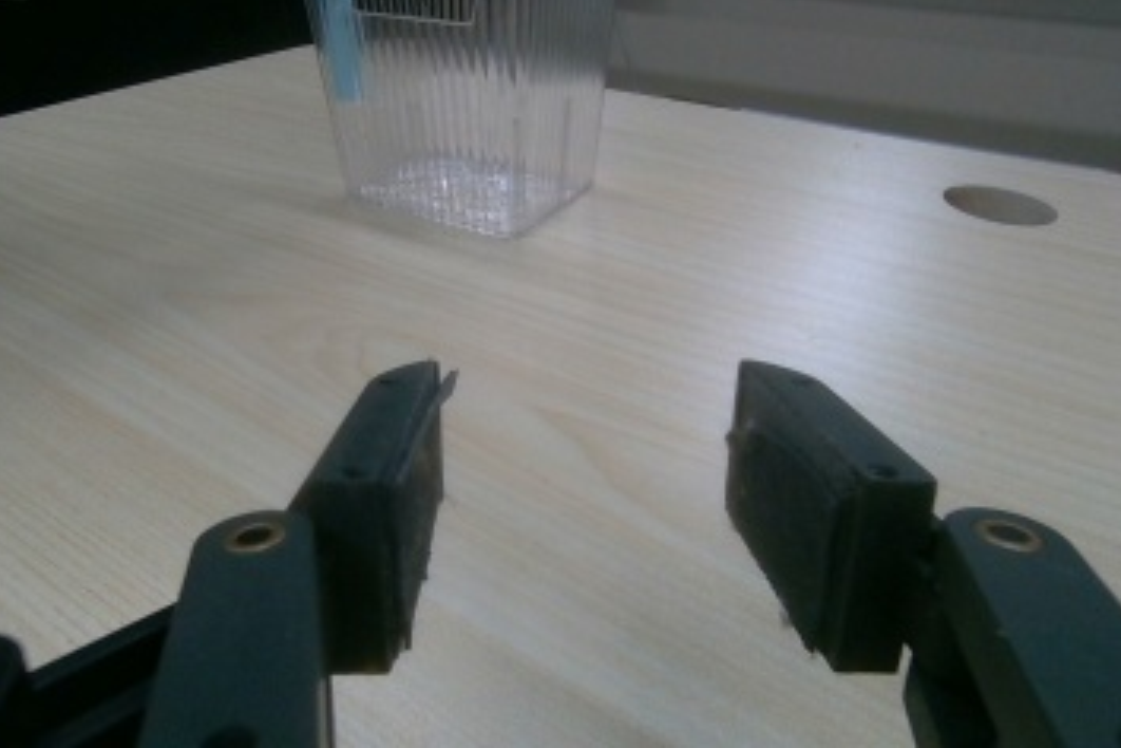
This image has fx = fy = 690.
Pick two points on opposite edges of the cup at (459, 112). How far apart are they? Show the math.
Actual size: about 12.2 cm
Edges: (330, 112), (600, 112)
Size in the image = 600 - 330 = 270 px
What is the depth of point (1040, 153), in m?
1.423
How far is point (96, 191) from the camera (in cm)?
34.2
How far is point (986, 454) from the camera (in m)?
0.194
